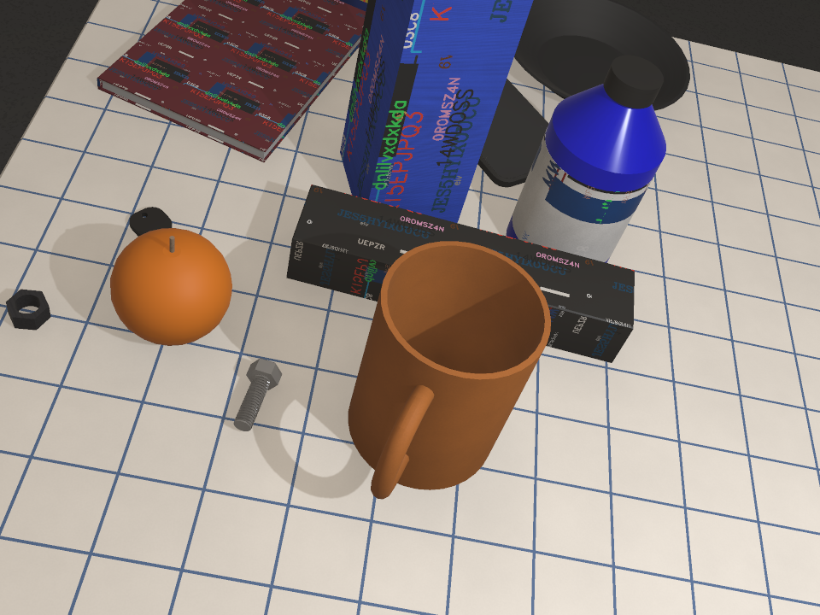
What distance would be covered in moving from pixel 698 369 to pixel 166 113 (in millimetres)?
382

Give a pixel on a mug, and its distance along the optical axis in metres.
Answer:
(453, 330), 0.516 metres

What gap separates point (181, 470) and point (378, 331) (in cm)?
12.9

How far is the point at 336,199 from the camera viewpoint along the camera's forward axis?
1.849 feet

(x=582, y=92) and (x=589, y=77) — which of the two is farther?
(x=589, y=77)

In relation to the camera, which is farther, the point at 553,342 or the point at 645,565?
the point at 553,342

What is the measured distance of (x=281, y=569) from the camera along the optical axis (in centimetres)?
45.5

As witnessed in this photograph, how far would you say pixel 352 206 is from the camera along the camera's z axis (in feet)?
1.846

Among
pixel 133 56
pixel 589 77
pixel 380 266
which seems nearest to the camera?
pixel 380 266

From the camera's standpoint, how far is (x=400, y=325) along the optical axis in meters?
0.504

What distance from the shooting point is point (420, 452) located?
467mm

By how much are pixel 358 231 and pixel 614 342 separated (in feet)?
0.540

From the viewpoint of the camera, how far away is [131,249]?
49.0 centimetres

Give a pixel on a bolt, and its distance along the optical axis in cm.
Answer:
(256, 391), 49.9 cm

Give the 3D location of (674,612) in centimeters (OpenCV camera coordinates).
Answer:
(13.5, 15.5, 48.1)

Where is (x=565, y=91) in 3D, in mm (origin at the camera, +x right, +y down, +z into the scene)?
(120, -166, 729)

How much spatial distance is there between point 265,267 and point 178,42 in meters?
0.205

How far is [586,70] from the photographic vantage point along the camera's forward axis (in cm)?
75.2

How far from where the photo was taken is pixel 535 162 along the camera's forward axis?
575mm
